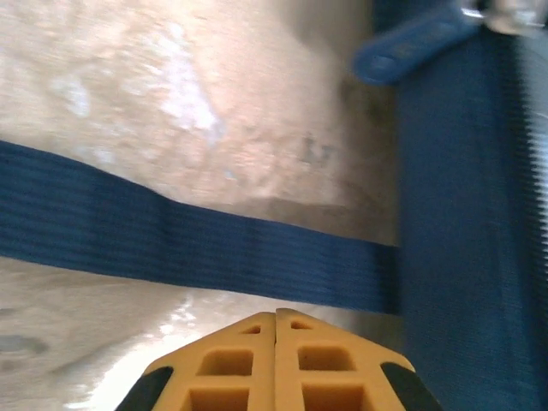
depth to pixel x=343, y=312 - 14.4 cm.
viewer distance to pixel x=501, y=288 - 8.4 cm.
pixel x=62, y=103 vs pixel x=409, y=253 farther - Pixel x=409, y=253.
pixel x=501, y=288 ↔ pixel x=15, y=170 distance - 11.9 cm.
depth order pixel x=158, y=98 vs pixel x=15, y=170 - farther - Pixel x=158, y=98.
pixel x=174, y=204 camera range - 9.8 cm.
